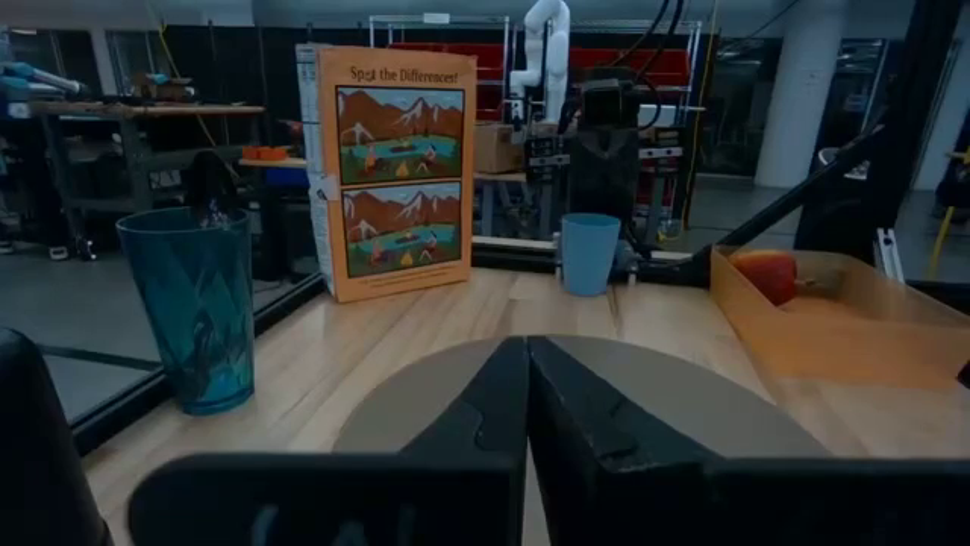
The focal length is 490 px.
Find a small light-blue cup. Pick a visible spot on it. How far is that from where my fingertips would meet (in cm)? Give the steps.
Where the fingertips would meet: at (534, 363), depth ≈ 11.0 cm
Small light-blue cup: at (590, 252), depth ≈ 66.3 cm
Forward = object depth - fingertip depth = 66.3 - 11.0 = 55.3 cm
Right of the fingertips ≈ 12.7 cm
Down from the fingertips ≈ -5.3 cm
Total distance = √(forward² + right² + down²) = √(55.3² + 12.7² + (-5.3)²) = 57.0 cm
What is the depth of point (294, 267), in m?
3.177
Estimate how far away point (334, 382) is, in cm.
45.4
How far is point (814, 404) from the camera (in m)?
0.446
